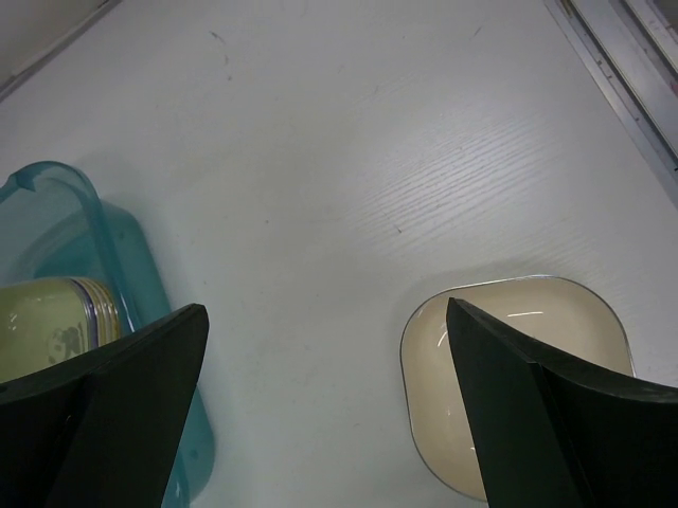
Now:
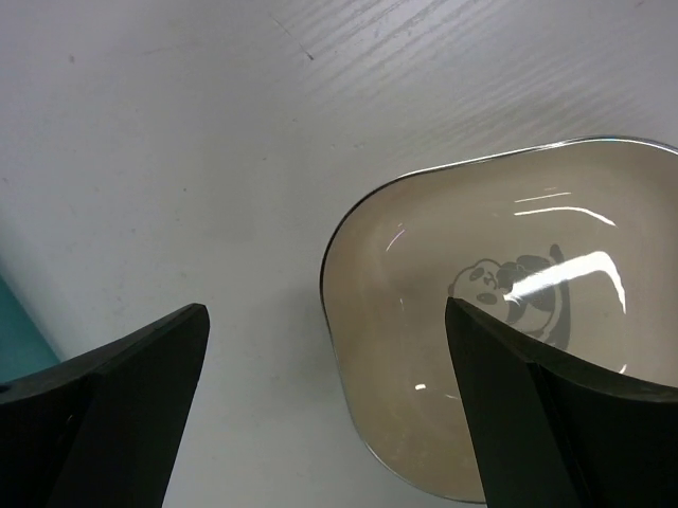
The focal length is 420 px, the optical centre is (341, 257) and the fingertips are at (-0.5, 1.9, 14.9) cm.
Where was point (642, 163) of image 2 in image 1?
[571, 292]
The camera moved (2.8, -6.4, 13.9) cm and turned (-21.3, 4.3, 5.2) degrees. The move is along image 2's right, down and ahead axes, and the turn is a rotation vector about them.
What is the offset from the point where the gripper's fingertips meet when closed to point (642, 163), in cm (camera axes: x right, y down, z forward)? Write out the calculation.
Match in image 1: (571, 292)
Lens distortion: small
Without the rotation = (571, 292) rotated by (21.3, -4.3, -5.2) degrees = (536, 114)
Parallax in x = 536 - 642 = -106 px
Pixels from centre = 536 - 341 = 195 px
Depth = (focal length * move right - pixels from centre * move ahead) / parallax = (420 * 2.8 - 195 * 13.9) / (-106) = (1176 - 2710.5) / (-106) = -1534.5 / (-106) = 14.5 cm
Right of the camera ≈ 10.6 cm
Down from the camera ≈ -3.3 cm
From the fingertips = (right, down, depth) - fingertips = (10.6, -3.3, 14.5) - (-0.5, 1.9, 14.9) = (11.1, -5.2, -0.4) cm
Between the fingers? no
